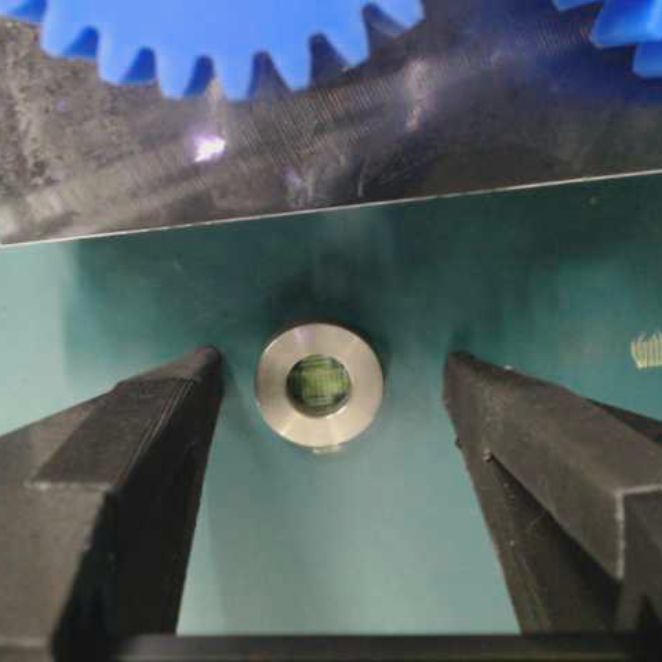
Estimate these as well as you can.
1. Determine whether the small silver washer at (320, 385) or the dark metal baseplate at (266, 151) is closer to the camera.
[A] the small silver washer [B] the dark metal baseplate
B
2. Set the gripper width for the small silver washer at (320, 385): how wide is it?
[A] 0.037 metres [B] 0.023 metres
B
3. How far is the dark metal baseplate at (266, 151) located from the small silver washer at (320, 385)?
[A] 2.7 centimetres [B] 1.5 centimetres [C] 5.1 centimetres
C
